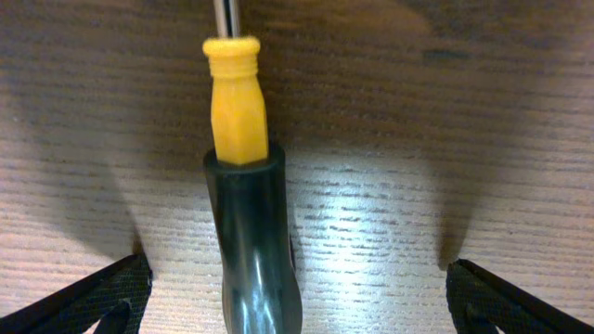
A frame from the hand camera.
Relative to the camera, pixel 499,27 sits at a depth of 63 mm.
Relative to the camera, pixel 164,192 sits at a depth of 82 mm.
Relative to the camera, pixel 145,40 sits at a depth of 63 mm.
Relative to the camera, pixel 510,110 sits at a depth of 73 mm.
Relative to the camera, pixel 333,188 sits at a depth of 83 mm.
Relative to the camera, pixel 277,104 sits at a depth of 71 mm.
